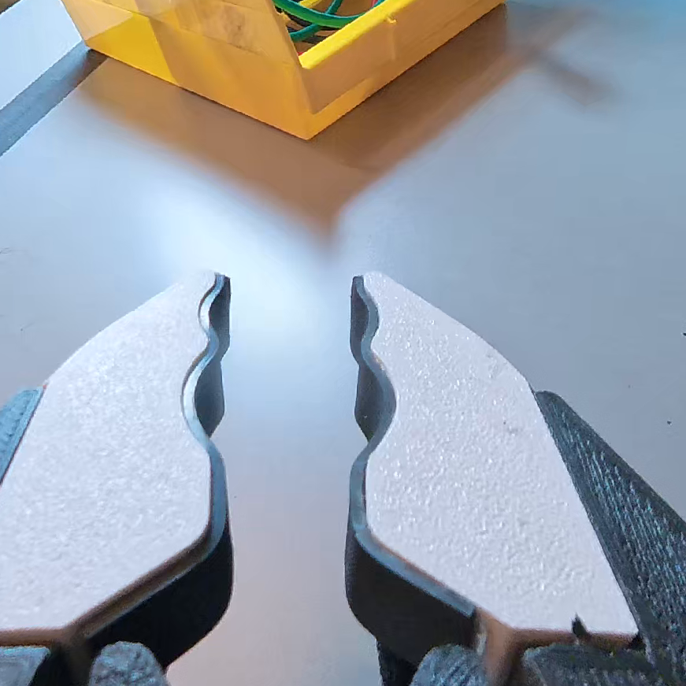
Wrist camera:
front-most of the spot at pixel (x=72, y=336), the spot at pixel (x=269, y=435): spot at pixel (x=269, y=435)
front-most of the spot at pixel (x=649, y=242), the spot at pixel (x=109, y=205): spot at pixel (x=649, y=242)
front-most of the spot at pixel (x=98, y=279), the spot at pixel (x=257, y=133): spot at pixel (x=98, y=279)
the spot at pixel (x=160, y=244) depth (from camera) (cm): 31.7
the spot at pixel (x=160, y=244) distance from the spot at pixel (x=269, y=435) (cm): 13.5
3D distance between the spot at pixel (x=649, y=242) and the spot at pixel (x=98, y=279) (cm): 25.1
